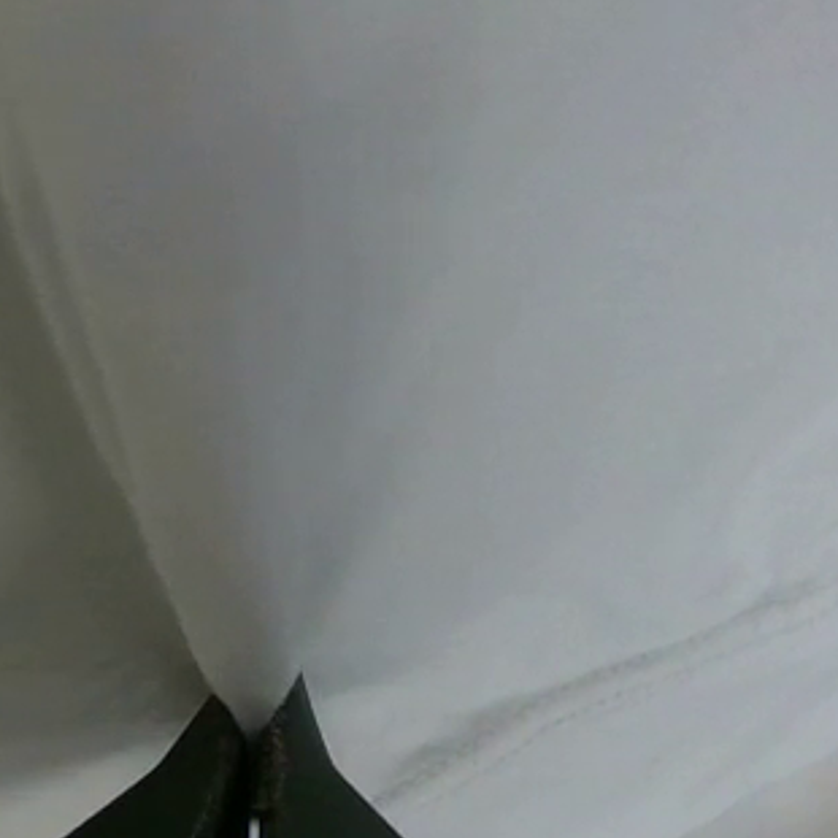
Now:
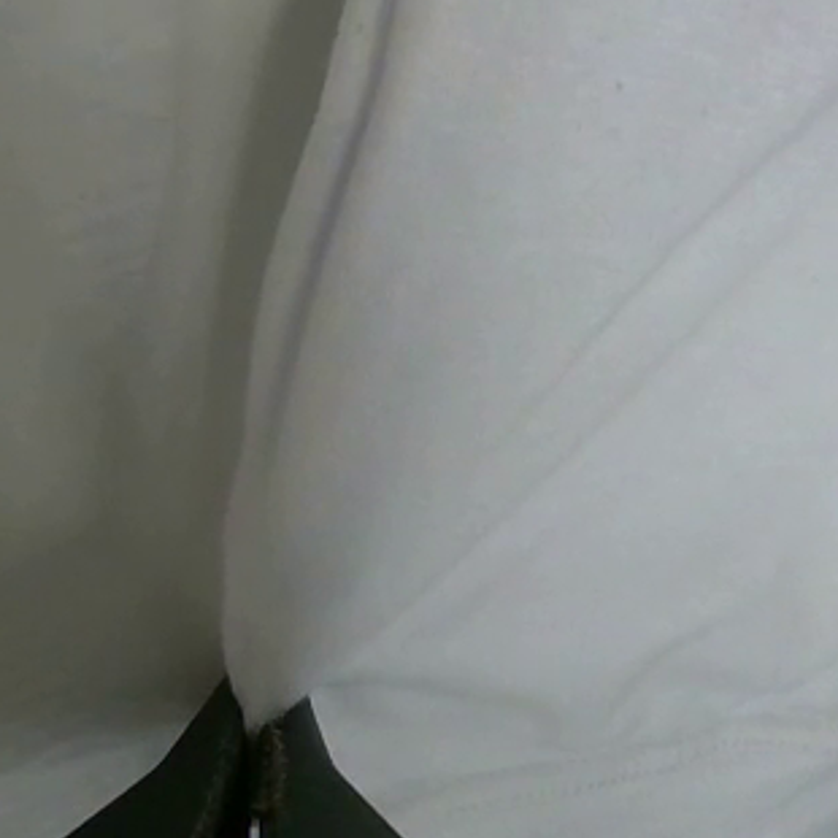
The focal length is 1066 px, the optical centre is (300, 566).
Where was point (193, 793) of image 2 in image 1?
on the gripper
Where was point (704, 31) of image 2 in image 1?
out of view
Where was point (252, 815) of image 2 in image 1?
on the gripper
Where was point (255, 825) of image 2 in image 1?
on the gripper
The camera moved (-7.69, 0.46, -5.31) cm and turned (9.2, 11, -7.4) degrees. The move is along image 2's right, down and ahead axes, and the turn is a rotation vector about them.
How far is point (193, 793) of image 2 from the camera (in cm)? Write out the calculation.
In image 1: it moves with the camera, so can't triangulate
Estimated depth: about 9.8 cm
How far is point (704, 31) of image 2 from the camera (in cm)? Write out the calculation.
In image 1: out of view, so can't triangulate
Estimated depth: about 12.1 cm
